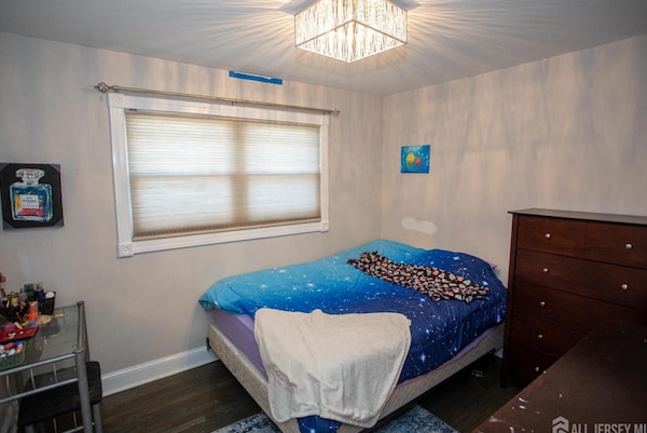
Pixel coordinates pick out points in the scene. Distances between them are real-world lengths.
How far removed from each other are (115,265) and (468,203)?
294 centimetres

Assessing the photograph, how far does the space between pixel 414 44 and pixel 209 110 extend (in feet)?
5.26

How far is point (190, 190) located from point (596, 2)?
2753 mm

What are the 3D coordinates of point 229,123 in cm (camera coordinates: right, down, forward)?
(-79, -77, 285)

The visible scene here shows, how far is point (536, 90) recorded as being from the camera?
2631 mm

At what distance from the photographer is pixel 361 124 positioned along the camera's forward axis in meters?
3.70

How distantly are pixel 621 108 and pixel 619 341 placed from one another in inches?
67.3

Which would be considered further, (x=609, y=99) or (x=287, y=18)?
(x=609, y=99)

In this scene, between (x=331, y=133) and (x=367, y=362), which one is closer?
(x=367, y=362)

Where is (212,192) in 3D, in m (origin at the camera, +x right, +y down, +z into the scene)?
(-0.92, -0.20, 2.84)

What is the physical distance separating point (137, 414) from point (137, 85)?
2258mm

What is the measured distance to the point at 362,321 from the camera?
2.07m

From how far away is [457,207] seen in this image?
3218mm

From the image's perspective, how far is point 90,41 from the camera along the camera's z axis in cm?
217

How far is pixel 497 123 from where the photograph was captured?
9.50ft

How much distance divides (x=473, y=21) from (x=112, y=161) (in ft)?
8.06

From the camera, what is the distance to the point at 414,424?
7.07ft

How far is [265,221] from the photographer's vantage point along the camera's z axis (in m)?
3.16

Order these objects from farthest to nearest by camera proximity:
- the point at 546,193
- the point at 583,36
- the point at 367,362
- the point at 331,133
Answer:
1. the point at 331,133
2. the point at 546,193
3. the point at 583,36
4. the point at 367,362

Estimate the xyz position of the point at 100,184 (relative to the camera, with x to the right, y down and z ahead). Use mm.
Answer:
(-1546, -224, 2367)

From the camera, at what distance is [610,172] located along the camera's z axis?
233 cm

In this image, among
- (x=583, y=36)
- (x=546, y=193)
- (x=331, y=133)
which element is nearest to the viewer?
(x=583, y=36)

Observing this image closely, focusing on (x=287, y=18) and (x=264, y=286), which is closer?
(x=287, y=18)
